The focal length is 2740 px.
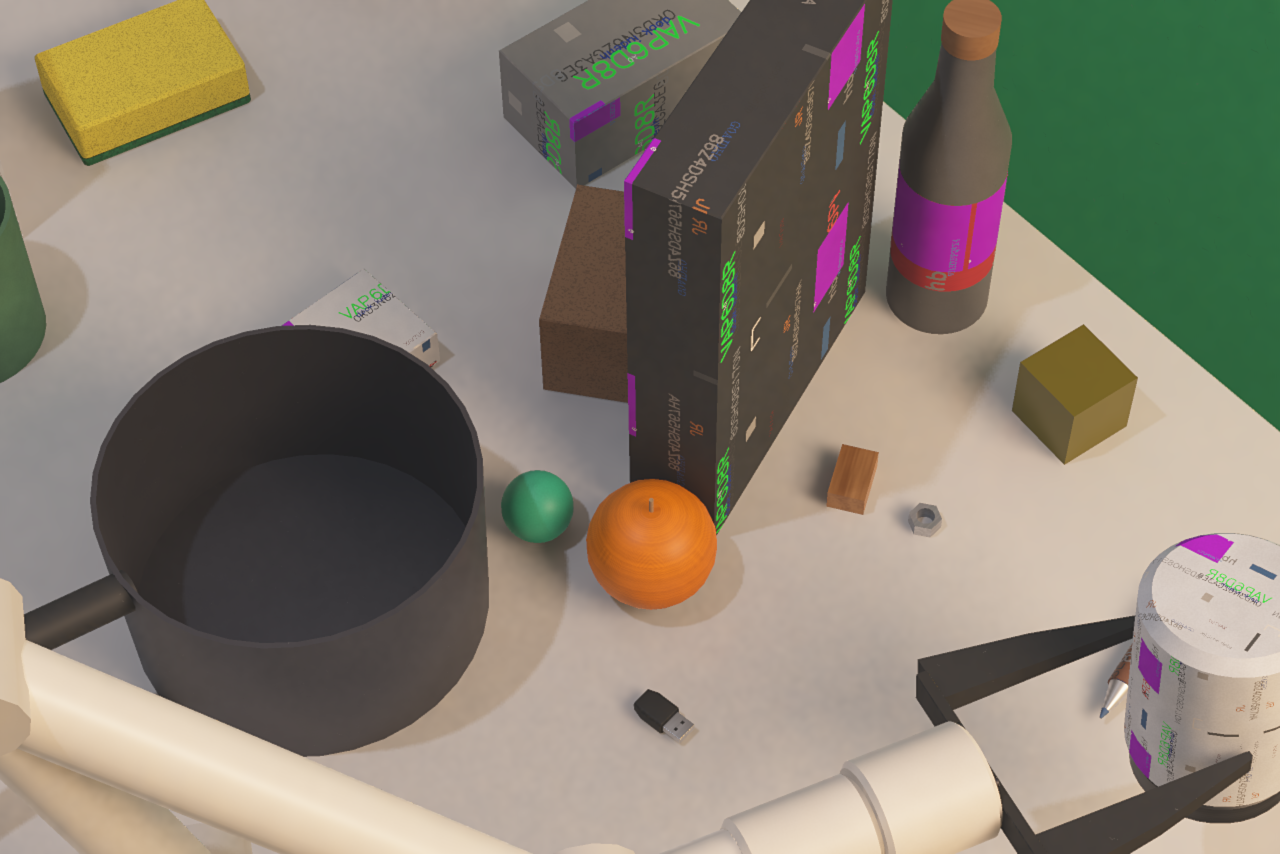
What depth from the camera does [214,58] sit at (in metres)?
1.678

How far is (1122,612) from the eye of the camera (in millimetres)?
1482

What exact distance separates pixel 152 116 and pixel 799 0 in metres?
0.481

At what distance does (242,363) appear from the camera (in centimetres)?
146.7

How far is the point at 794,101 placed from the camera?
4.364 ft

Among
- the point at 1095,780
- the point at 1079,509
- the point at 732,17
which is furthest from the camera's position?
the point at 732,17

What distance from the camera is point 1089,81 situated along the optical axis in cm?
204.3

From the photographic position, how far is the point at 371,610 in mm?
1482

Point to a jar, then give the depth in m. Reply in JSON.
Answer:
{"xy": [1208, 670], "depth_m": 1.204}

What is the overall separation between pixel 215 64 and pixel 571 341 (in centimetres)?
31.7

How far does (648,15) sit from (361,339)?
0.328 m

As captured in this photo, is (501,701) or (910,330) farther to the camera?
(910,330)

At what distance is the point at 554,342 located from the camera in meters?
1.533

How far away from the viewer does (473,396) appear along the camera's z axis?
157.0 centimetres

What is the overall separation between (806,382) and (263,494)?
1.027ft

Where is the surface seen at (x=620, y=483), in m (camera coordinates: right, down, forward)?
(-0.011, 0.032, 1.534)

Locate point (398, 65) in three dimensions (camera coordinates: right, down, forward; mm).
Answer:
(-151, -227, 1721)

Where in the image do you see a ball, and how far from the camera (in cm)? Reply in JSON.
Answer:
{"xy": [537, 506], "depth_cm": 148.2}

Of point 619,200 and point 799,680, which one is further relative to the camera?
point 619,200
